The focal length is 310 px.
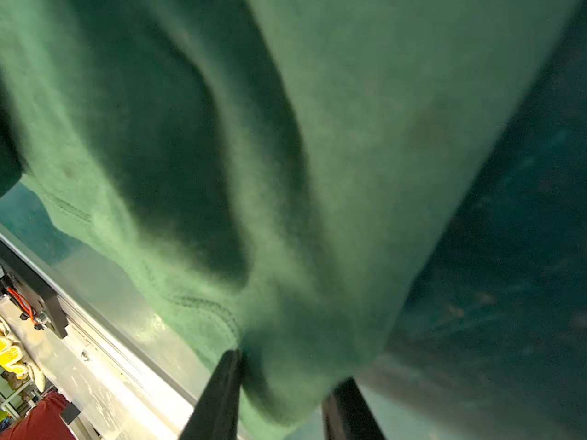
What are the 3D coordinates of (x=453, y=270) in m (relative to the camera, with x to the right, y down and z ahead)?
(0.031, 0.009, 0.064)

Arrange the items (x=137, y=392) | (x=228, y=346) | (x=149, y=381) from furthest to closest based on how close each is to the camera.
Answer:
(x=137, y=392) > (x=149, y=381) > (x=228, y=346)

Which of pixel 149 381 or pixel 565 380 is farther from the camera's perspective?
pixel 149 381

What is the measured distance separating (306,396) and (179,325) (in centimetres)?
4.9

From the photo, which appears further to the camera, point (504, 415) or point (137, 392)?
point (137, 392)

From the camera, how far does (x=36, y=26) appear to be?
48mm

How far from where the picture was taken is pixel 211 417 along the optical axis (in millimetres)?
69

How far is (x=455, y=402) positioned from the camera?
0.271 feet

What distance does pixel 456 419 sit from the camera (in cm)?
8.5

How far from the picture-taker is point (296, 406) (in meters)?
0.091

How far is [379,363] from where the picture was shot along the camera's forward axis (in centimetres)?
9.0

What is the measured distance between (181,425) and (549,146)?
0.271m

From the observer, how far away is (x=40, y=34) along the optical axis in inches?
1.89

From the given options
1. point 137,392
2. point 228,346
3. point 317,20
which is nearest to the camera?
point 317,20

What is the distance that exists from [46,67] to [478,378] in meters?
0.106

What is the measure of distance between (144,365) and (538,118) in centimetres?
24.6

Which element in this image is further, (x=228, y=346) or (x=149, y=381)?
(x=149, y=381)

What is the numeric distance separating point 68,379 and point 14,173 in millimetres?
458

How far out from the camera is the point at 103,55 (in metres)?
0.048

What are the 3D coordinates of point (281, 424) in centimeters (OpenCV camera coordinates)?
(-0.4, 5.6, 9.7)

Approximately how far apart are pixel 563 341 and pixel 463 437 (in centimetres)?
4.1

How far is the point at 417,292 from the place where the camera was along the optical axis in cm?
7.1

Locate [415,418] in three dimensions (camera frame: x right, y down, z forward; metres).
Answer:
(0.034, 0.051, 0.093)
